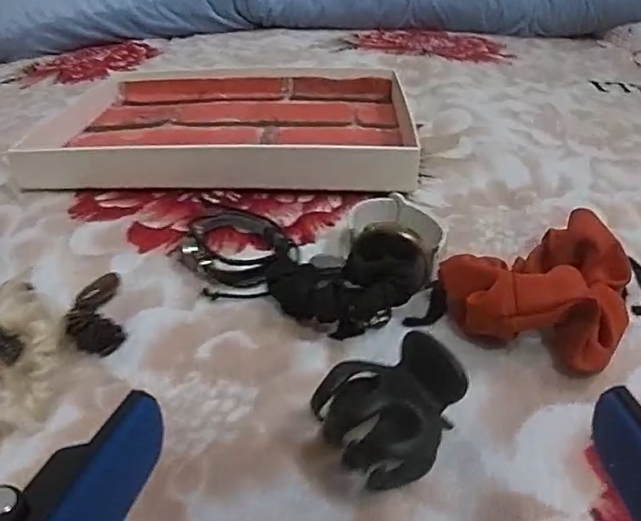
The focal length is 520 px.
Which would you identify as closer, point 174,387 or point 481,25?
point 174,387

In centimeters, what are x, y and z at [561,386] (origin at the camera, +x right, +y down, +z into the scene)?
(10.4, 5.6, 20.6)

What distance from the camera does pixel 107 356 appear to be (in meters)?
0.237

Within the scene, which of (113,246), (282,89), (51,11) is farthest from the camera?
(51,11)

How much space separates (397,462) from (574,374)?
98 mm

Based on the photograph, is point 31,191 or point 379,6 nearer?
point 31,191

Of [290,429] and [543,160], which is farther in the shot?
[543,160]

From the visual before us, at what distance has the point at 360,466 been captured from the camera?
6.98 inches

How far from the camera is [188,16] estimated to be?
89.4 centimetres

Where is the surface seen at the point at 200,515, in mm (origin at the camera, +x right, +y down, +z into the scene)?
(-43, 88, 162)

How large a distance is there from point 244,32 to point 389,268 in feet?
2.631

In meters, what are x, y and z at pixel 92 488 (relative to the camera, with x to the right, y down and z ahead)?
(-0.042, 0.042, 0.083)

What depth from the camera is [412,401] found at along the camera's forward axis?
17.5 cm

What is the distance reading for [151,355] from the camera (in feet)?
0.787

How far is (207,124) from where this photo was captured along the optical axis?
0.494 metres

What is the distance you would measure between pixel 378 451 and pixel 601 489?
84 mm

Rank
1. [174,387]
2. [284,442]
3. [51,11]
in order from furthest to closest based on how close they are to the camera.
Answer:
[51,11] → [174,387] → [284,442]

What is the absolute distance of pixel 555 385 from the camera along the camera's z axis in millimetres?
207

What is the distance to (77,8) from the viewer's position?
0.873 meters

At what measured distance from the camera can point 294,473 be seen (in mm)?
178

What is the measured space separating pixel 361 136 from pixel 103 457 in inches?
16.05

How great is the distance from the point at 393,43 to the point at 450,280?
26.67 inches

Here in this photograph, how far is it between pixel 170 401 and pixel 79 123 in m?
0.389
